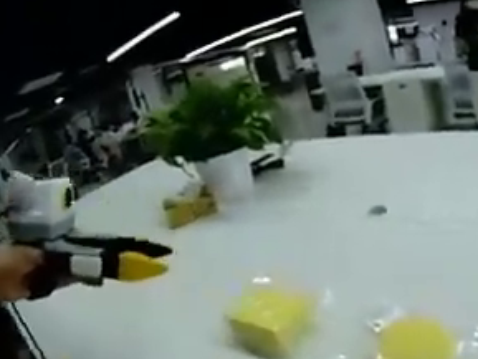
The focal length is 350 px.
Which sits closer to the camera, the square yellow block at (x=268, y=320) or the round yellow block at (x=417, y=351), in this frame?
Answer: the round yellow block
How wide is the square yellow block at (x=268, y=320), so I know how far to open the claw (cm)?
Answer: 9.4 cm
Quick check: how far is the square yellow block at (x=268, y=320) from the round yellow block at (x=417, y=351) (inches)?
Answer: 6.9 in
